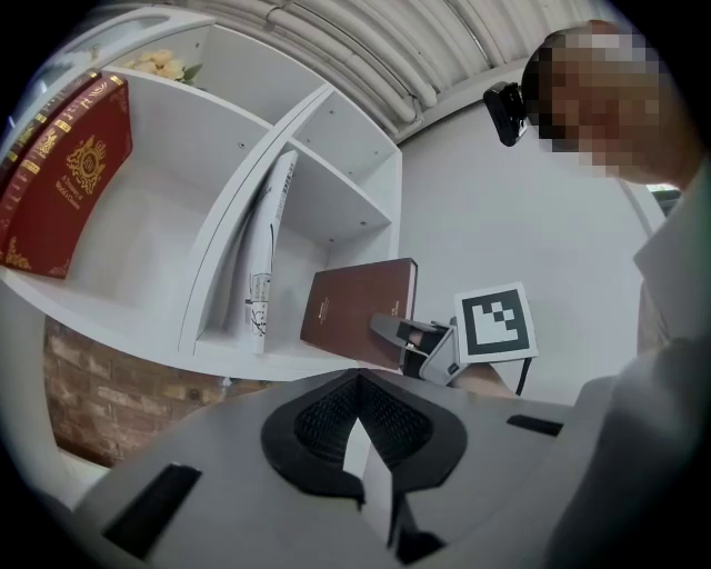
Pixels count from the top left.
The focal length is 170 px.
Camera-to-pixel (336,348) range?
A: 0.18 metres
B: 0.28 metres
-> B: 0.28 metres
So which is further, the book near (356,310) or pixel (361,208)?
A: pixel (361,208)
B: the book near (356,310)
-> A: pixel (361,208)
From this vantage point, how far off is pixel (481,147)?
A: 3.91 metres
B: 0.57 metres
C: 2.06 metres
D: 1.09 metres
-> B: 0.57 metres
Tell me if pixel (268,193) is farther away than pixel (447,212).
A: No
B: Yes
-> A: No
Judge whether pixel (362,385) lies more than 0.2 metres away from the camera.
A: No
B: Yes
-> A: No
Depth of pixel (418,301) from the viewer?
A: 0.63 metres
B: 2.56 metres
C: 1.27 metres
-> A: 0.63 metres
